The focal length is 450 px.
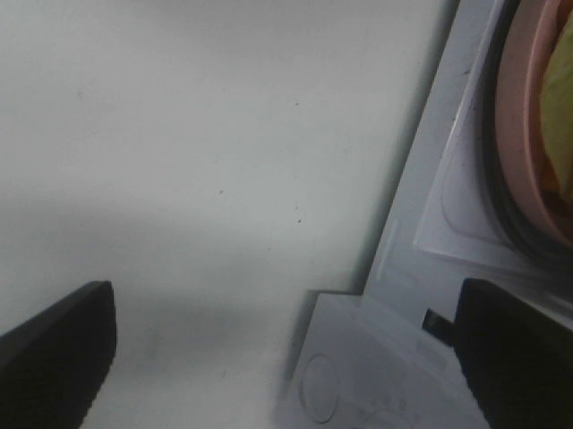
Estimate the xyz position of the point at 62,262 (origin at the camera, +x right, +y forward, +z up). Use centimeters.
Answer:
(-11.4, 23.0, -3.3)

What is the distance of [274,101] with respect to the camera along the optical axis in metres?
0.264

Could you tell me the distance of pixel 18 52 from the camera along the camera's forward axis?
20.5 cm

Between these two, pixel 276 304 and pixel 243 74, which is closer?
pixel 243 74

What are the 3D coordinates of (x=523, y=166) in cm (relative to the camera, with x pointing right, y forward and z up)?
(13.0, 24.8, 1.7)

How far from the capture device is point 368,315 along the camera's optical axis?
9.81 inches

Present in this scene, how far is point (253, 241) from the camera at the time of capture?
10.87 inches

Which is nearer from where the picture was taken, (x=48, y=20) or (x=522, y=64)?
(x=48, y=20)

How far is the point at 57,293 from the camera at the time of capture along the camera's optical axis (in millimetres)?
232

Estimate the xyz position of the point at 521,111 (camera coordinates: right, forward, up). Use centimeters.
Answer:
(12.4, 23.9, 4.6)

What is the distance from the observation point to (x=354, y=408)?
0.768 feet

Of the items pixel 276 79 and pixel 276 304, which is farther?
pixel 276 304

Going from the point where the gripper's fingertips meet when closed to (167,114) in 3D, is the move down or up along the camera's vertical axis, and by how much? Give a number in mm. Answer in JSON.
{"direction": "up", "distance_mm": 75}

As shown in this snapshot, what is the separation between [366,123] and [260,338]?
0.515 ft

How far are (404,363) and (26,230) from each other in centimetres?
19.3

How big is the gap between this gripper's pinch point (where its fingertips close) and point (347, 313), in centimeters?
14.7

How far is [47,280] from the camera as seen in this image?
22.8 centimetres

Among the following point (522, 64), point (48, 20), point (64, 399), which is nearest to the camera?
point (64, 399)

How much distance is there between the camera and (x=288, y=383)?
1.017 feet

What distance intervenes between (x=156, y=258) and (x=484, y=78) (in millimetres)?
217

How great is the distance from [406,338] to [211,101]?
0.527 ft

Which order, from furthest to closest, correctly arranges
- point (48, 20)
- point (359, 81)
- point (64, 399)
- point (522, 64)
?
1. point (359, 81)
2. point (522, 64)
3. point (48, 20)
4. point (64, 399)

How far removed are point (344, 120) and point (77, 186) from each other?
161 mm

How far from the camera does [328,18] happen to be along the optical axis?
268mm

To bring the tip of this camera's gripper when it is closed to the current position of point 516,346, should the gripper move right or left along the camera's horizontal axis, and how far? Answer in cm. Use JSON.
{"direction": "right", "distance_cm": 4.8}

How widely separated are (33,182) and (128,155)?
0.148ft

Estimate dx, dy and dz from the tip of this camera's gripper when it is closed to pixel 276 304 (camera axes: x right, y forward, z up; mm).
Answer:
(-7, 172, -39)
